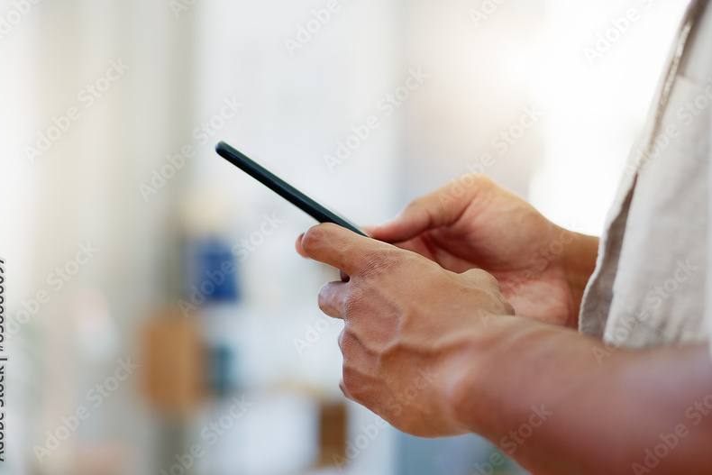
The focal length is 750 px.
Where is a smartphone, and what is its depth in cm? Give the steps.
Location: (282, 187)
Opposite edges: (215, 145), (365, 235)
Size in the image = √((365 − 215)² + (235 − 145)²) = 175 px
True size ≈ 9.8 cm
Distance from the camera = focal length × true size ÷ size in the image = 750 × 9.8 ÷ 175 = 42.0 cm
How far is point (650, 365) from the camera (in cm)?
26.8
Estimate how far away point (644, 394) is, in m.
0.26
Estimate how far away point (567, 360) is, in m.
0.28
